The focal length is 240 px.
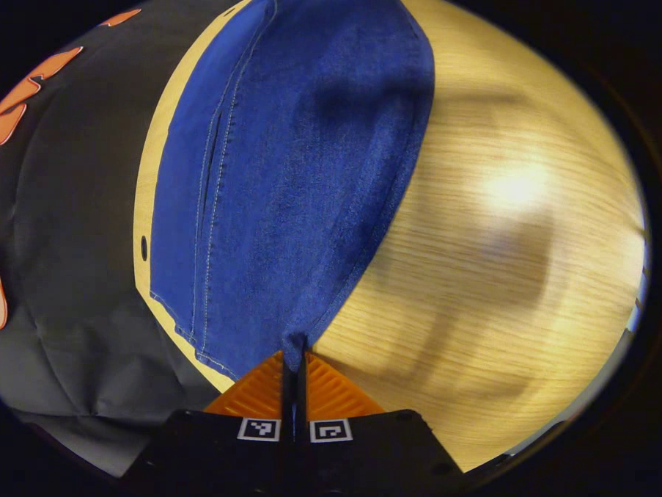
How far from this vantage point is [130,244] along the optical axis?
1.450 ft

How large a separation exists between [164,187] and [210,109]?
14.0cm

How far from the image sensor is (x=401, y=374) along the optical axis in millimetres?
102

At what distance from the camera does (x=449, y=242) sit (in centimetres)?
8.8

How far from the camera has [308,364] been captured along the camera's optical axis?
0.11 meters

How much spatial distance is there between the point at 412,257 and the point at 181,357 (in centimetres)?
61.0

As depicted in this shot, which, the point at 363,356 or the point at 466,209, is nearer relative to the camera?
the point at 466,209

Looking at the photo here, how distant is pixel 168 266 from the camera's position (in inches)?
9.79

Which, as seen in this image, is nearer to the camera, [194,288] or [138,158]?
[194,288]

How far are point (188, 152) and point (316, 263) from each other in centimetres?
20.3

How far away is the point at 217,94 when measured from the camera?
15.8 cm

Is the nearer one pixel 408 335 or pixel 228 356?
pixel 408 335

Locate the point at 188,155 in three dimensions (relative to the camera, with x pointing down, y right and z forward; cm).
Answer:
(-11.5, -14.6, 19.6)

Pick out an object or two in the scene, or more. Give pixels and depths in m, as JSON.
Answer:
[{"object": "jeans", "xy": [279, 179], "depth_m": 0.126}]

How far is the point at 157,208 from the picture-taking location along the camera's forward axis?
25.8cm

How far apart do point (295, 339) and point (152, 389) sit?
55.8cm

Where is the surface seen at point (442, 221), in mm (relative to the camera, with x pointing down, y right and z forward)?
(-13, 46, 89)

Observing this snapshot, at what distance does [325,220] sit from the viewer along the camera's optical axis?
11.6cm
